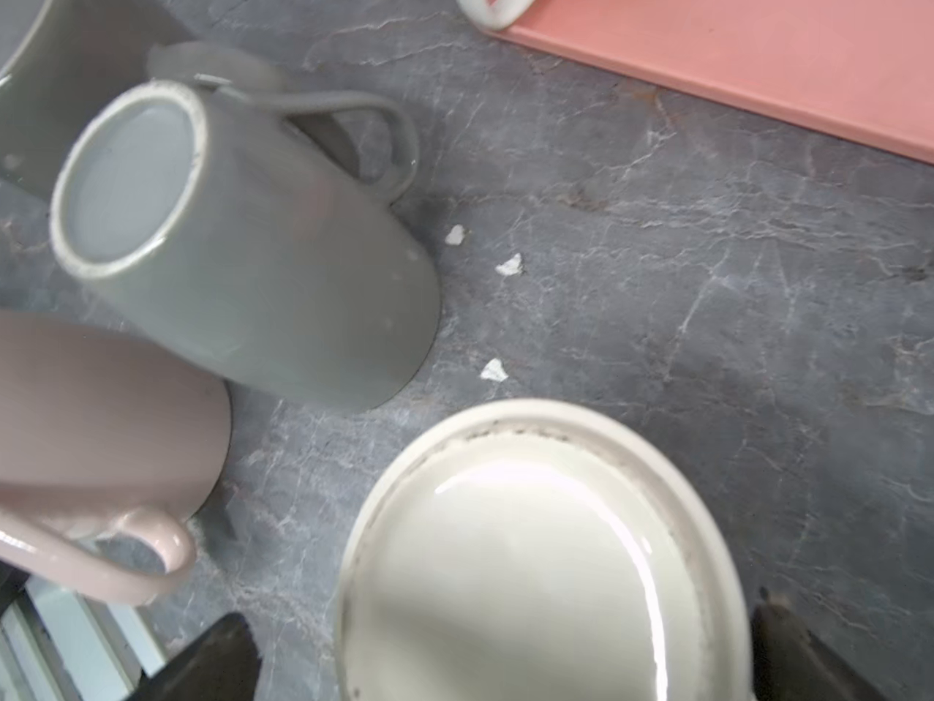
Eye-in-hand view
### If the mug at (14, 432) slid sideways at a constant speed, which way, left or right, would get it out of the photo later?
Right.

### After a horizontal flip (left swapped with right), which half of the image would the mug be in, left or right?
Right.

